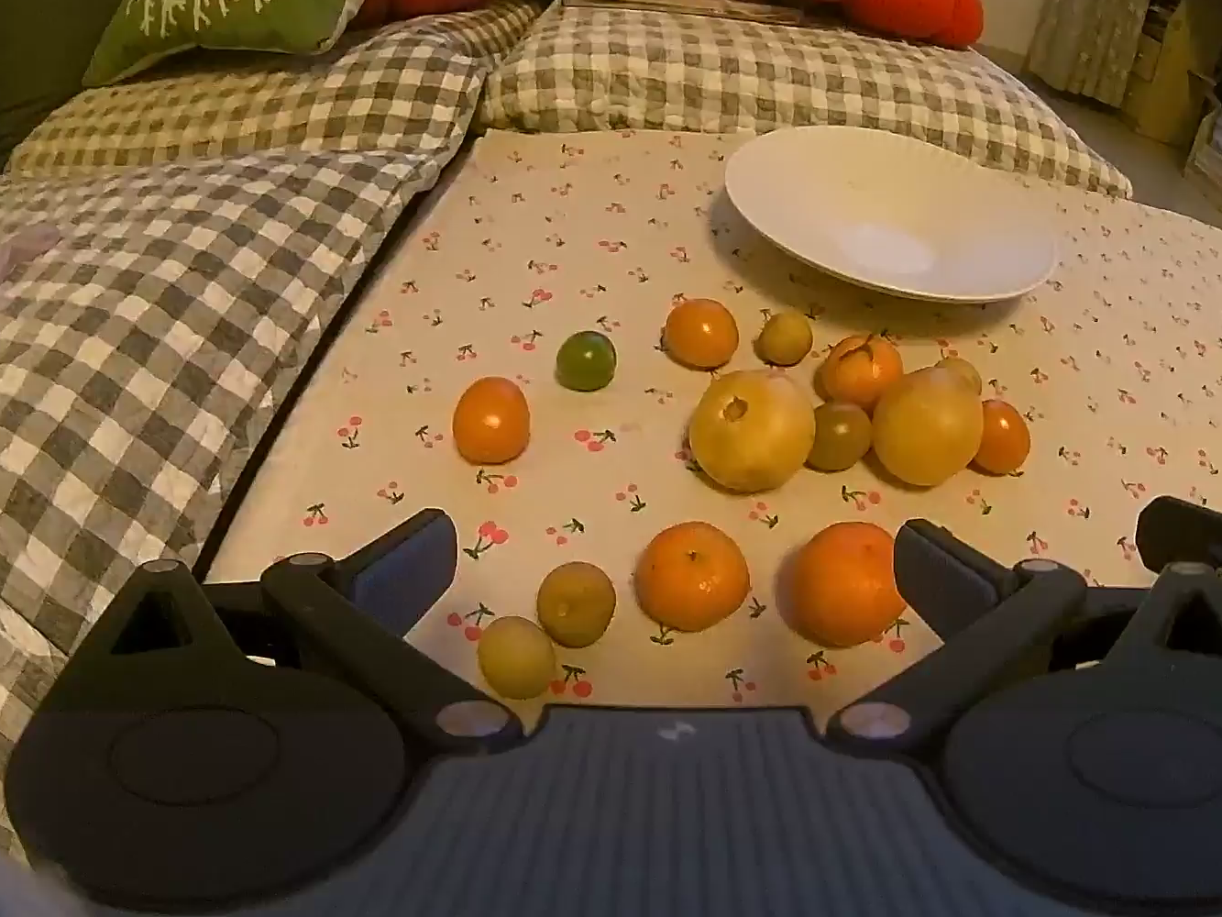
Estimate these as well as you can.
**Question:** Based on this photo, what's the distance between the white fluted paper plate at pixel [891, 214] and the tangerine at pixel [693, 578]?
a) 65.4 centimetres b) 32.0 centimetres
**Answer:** b)

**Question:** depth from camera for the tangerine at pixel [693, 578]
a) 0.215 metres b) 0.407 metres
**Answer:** a)

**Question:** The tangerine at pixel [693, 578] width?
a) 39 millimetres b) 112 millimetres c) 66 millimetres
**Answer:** a)

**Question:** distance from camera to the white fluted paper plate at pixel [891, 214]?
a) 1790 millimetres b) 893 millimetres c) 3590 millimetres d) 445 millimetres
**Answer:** d)

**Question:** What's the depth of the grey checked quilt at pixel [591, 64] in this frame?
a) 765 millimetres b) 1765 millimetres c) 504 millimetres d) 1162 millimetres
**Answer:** c)

